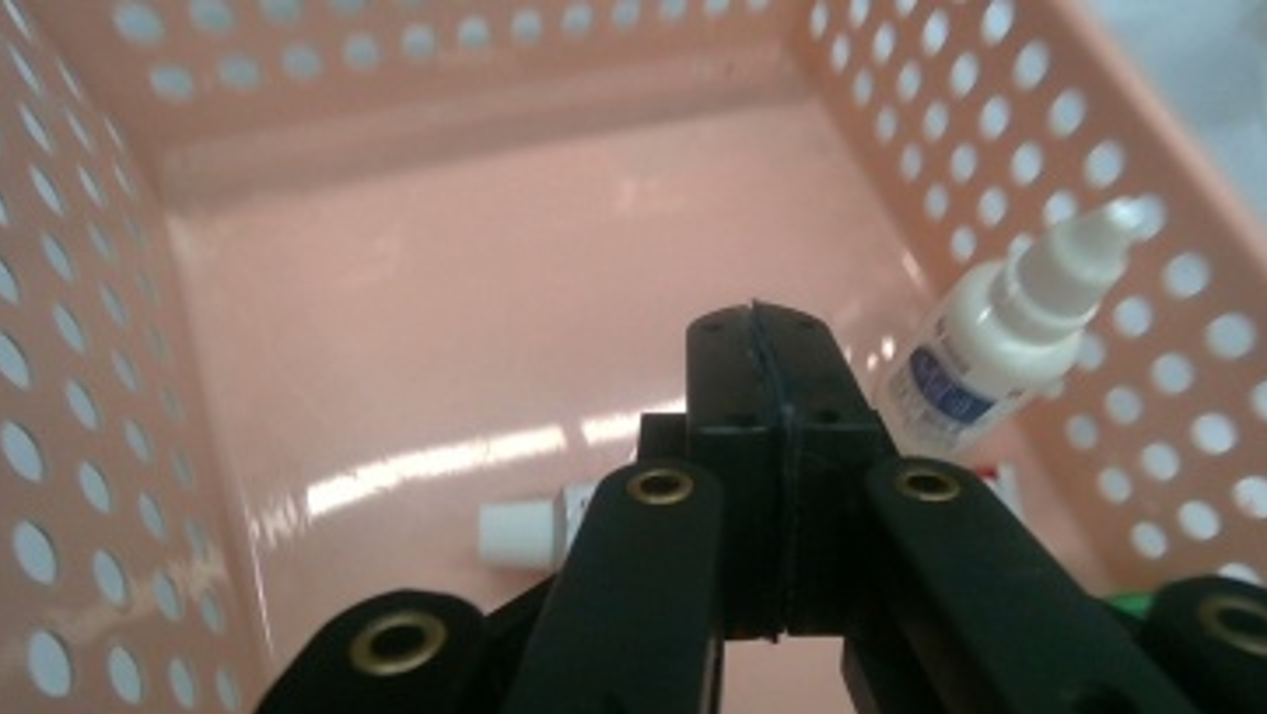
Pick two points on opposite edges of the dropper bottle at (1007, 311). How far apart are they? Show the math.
Physical span ≈ 2.9 cm
Opposite edges: (963, 278), (1072, 360)
Span in the image = √((1072 − 963)² + (360 − 278)²) = 136 px
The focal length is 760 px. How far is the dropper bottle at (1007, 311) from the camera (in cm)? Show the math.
Depth = focal length × physical span ÷ span in the image = 760 × 2.9 ÷ 136 = 16.2 cm
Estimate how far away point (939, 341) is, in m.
0.17
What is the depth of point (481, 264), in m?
0.21
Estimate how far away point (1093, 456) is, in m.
0.19
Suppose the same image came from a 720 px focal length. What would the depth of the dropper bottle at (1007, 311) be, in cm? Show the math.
Depth = focal length × physical span ÷ span in the image = 720 × 2.9 ÷ 136 = 15.4 cm
